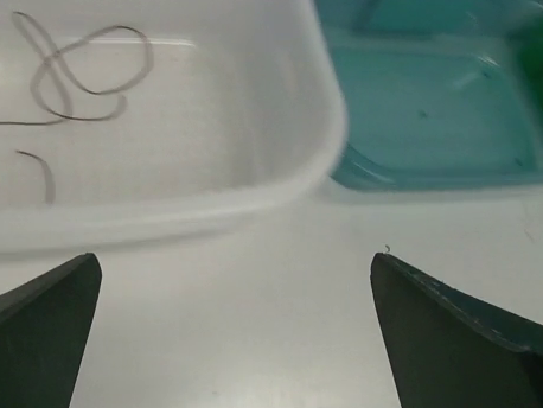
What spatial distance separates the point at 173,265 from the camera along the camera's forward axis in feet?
1.365

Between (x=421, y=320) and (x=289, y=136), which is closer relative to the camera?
(x=421, y=320)

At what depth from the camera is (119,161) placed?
434 mm

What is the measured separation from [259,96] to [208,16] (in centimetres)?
10.1

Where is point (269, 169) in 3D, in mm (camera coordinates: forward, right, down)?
(448, -2, -33)

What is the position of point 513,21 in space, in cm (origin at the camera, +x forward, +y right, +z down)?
(61.0, 30.6, -23.0)

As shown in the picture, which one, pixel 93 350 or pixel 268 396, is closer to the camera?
pixel 93 350

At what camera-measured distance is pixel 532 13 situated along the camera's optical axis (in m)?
0.598

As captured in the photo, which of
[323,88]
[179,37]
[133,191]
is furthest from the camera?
[179,37]

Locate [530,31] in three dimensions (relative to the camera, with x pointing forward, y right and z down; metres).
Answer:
(0.614, 0.328, -0.219)

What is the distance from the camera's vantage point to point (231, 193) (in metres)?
0.297

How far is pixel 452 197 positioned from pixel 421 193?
0.040 m

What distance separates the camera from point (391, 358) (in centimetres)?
13.4

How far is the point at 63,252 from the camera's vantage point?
38.8cm

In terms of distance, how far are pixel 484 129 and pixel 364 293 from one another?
0.915ft

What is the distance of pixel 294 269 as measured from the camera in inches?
17.66

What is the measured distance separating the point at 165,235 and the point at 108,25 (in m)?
0.226

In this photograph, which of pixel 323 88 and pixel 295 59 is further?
pixel 295 59

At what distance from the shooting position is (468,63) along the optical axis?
0.628 metres

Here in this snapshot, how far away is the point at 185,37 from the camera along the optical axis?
0.494 metres

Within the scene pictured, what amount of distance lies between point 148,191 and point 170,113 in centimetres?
8.9

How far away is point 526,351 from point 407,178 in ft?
1.217

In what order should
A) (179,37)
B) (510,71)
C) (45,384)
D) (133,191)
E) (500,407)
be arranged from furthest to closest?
(510,71)
(179,37)
(133,191)
(45,384)
(500,407)
